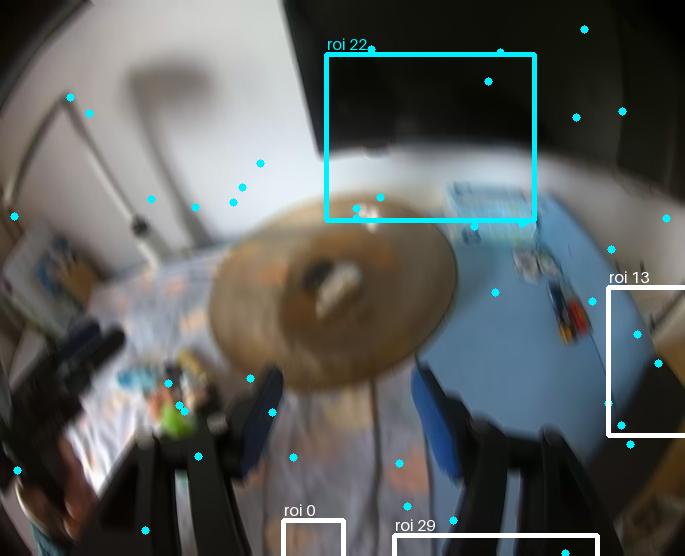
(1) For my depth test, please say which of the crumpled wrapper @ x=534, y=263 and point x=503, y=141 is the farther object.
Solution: crumpled wrapper @ x=534, y=263
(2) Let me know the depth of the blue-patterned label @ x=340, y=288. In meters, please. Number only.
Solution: 0.310
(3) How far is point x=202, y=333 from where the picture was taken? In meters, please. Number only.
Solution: 0.326
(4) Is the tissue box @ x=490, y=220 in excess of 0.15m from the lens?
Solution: yes
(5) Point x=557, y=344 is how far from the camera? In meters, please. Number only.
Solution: 0.228
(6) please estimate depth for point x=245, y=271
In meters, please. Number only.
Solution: 0.315
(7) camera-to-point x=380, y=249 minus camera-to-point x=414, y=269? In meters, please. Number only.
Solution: 0.045
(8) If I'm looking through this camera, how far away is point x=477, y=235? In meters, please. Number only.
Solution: 0.325
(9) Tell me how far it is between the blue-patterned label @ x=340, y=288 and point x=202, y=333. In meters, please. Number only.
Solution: 0.200
